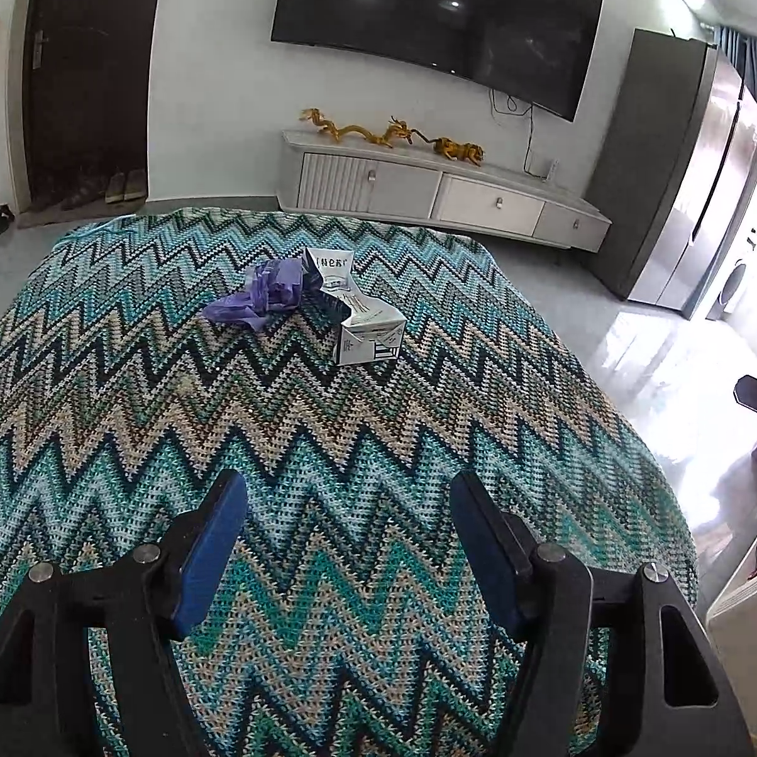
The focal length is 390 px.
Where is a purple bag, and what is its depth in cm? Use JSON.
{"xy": [276, 281], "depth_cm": 30.1}
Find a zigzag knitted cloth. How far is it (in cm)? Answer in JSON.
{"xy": [349, 633], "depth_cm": 16.4}
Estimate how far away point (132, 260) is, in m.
0.37
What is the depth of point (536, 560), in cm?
7.0
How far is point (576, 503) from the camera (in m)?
0.24
